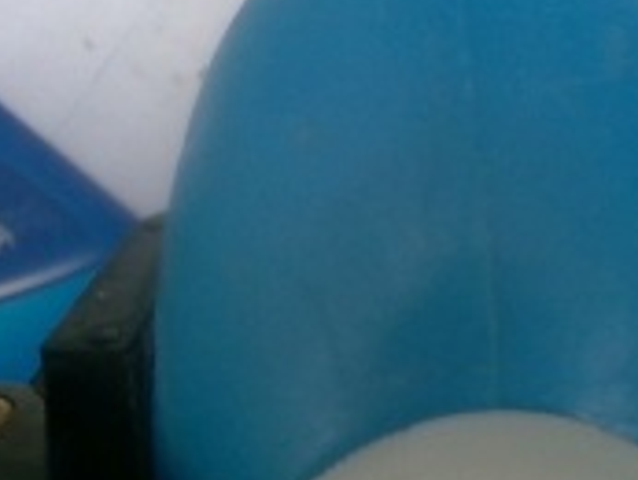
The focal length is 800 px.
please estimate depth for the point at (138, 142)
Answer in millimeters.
Somewhere near 383 mm.
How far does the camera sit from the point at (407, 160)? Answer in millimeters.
Close to 71 mm.
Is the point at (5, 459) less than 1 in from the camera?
No.
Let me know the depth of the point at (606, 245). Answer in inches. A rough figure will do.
3 in from the camera.
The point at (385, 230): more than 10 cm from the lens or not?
No.
